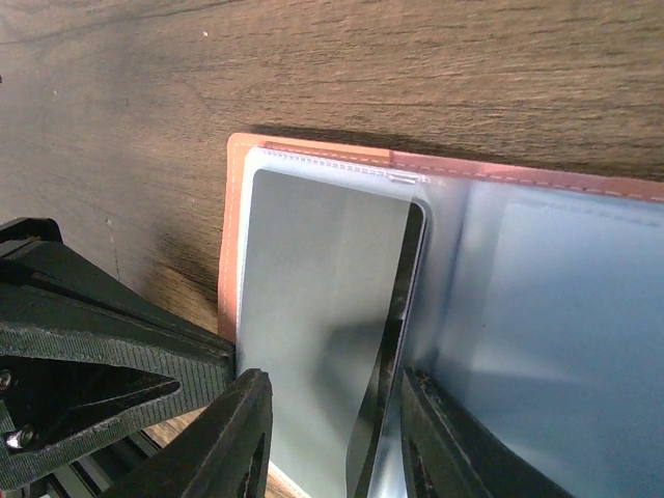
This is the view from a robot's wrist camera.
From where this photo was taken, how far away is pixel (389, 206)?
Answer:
0.088 m
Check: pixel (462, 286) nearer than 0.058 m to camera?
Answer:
no
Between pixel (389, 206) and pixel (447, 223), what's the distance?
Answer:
0.013 m
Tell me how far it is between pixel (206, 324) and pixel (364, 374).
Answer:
0.077 m
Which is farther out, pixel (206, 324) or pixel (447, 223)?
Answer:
pixel (206, 324)
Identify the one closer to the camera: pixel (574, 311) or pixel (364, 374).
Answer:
pixel (574, 311)
